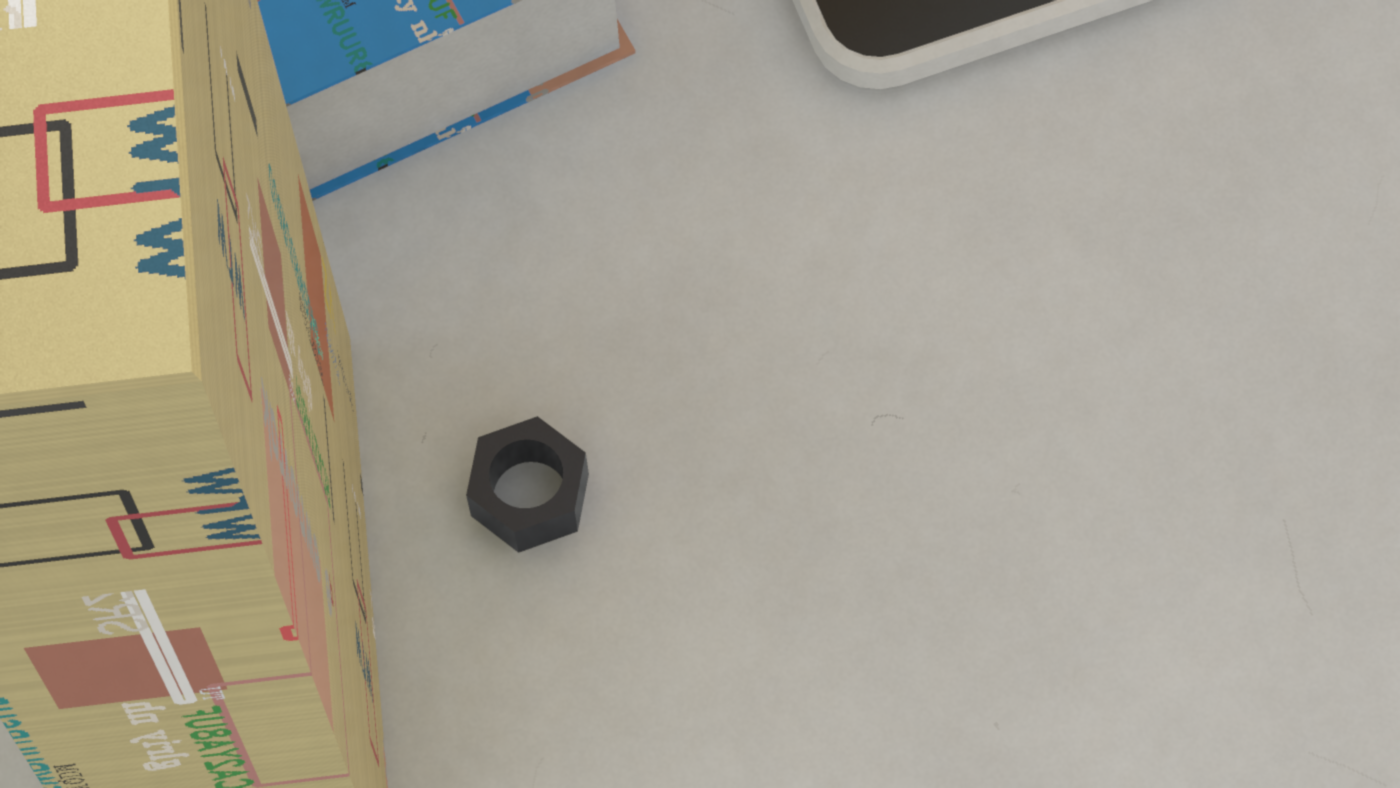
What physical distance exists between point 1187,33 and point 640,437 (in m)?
0.11

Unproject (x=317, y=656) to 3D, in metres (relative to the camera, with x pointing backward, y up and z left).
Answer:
(-0.430, -0.031, 0.045)

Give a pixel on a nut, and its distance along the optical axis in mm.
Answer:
[515, 452], 532 mm

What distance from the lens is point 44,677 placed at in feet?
1.35

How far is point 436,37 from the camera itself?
0.53 metres

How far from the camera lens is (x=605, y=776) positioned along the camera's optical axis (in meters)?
0.52

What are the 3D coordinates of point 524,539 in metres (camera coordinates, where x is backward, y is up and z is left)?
(-0.526, -0.021, 0.025)

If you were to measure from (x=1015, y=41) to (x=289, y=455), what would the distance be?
177 millimetres

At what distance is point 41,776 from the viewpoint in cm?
44.1

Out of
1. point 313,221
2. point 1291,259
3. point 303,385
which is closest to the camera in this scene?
point 303,385

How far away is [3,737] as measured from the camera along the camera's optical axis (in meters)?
0.52

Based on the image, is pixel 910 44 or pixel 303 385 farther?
pixel 910 44

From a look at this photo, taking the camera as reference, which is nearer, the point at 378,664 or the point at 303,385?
the point at 303,385

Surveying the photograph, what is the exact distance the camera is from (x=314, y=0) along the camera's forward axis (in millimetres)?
533

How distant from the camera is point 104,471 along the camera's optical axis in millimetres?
360

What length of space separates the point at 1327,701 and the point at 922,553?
62 mm

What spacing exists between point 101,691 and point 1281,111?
0.737ft

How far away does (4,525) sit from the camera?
37.0cm
